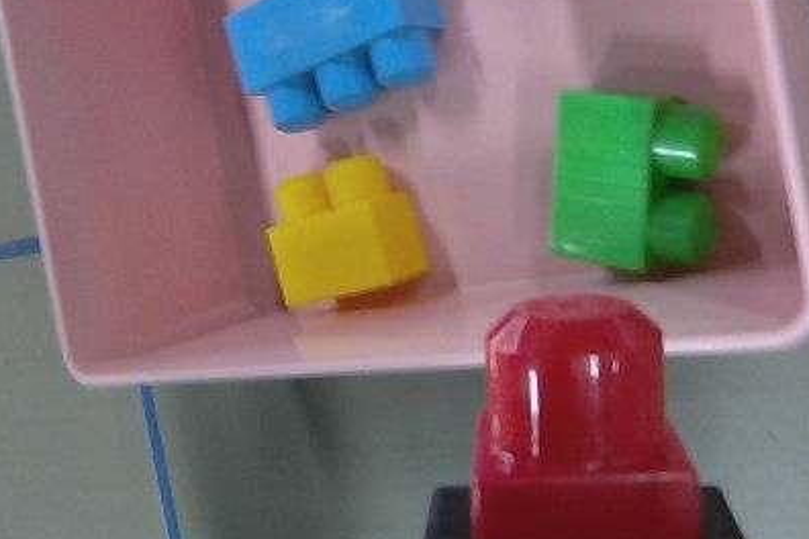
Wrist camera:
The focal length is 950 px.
If a robot used the yellow block at pixel (x=346, y=241)'s position as its estimate of where the red block at pixel (x=587, y=517) is, which way would that estimate be off in the image, right or left?
Left
Which is nearer the left edge of the frame, the green block at pixel (x=632, y=211) or the yellow block at pixel (x=346, y=241)?
The yellow block
Tapping the red block at pixel (x=587, y=517) on its left edge sends it which way, toward the centre or away from the centre of the image?
Away from the centre
Which half of the picture (right or left) would you mask so that the green block at pixel (x=632, y=211) disappears?
Right
